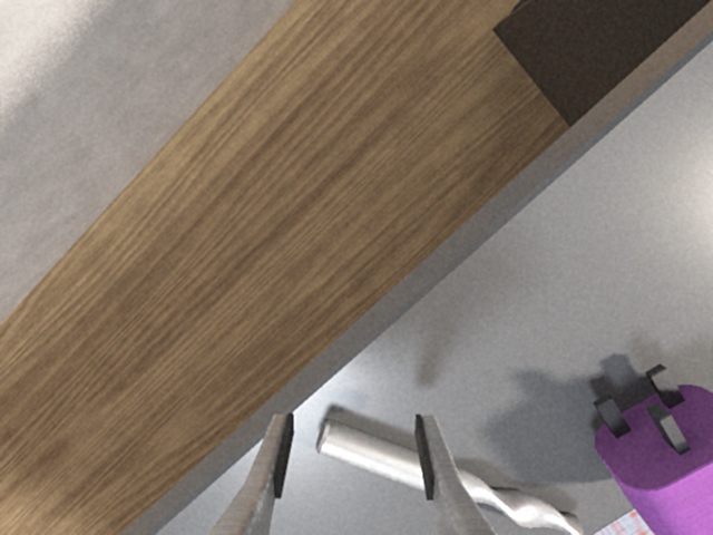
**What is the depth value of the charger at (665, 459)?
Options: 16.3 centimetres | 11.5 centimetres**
16.3 centimetres

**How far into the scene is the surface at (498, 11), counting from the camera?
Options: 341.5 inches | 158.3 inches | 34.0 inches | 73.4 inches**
34.0 inches

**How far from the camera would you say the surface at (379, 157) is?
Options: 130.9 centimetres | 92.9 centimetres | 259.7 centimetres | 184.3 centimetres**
92.9 centimetres

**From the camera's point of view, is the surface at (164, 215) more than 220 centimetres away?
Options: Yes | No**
No

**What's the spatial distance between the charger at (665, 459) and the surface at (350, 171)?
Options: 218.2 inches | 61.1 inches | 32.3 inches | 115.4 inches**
32.3 inches

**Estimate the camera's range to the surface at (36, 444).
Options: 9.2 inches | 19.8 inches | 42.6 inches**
42.6 inches

